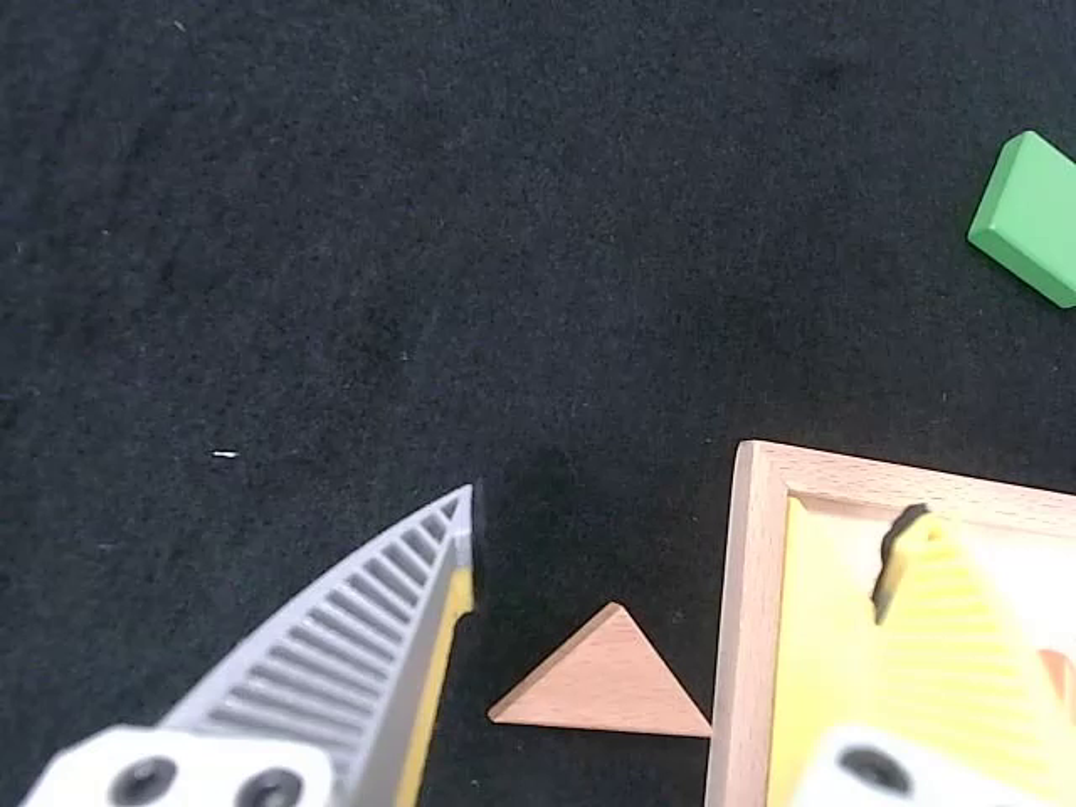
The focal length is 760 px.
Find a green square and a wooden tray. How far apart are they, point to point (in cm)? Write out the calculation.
Green square: at (1029, 216), depth ≈ 19.9 cm
Wooden tray: at (750, 638), depth ≈ 15.2 cm
Offset in the image plane ≈ 12.8 cm
Depth offset = 19.9 − 15.2 = 4.7 cm
Total distance = √(offset in the image plane² + depth offset²) = √(12.8² + 4.7²) = 13.6 cm
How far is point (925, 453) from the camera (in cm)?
19.0
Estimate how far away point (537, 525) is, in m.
0.165
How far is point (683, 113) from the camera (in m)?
0.189
